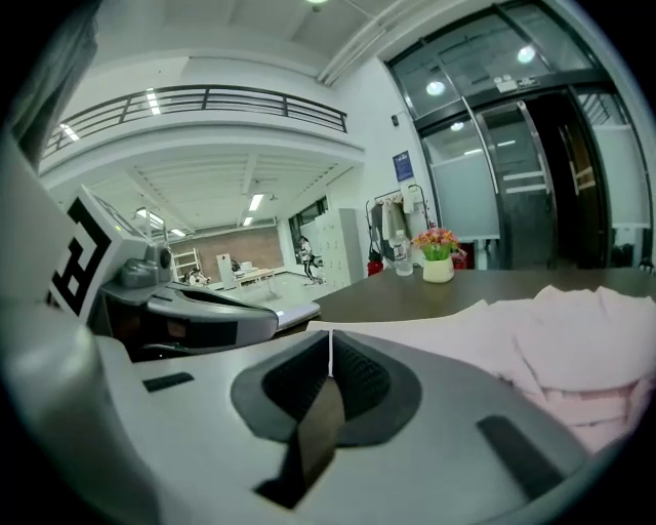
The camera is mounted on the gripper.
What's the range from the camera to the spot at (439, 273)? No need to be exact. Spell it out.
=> Forty-seven centimetres
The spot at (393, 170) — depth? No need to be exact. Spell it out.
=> Two hundred twenty-eight centimetres
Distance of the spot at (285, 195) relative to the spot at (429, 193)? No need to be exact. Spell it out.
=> Three hundred ninety-seven centimetres
